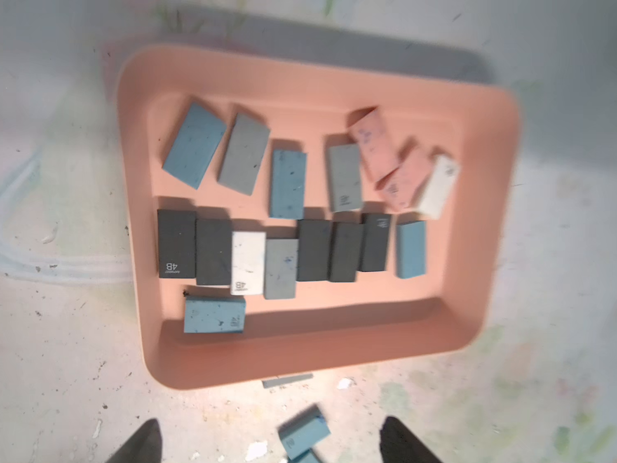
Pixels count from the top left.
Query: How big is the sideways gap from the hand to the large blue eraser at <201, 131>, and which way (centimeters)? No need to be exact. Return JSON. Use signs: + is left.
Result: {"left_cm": 4}
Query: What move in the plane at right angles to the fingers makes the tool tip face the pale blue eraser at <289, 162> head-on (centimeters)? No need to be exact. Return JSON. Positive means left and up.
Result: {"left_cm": -1, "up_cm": 6}
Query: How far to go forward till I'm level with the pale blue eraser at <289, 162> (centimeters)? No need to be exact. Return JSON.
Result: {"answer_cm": 14}
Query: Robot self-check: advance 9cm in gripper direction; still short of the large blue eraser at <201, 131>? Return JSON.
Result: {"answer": true}
